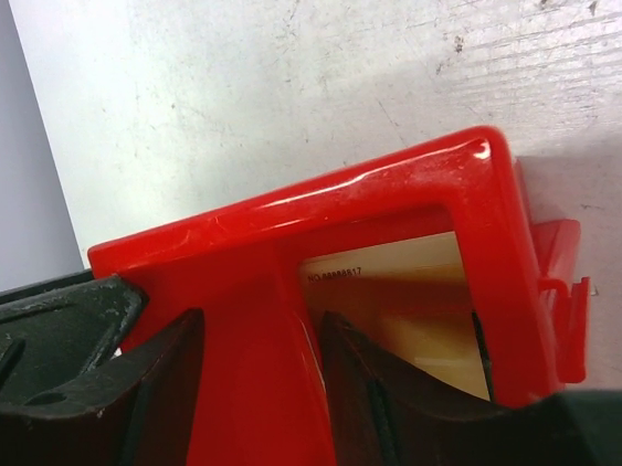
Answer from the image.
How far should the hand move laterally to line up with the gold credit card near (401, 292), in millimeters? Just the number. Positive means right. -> +44
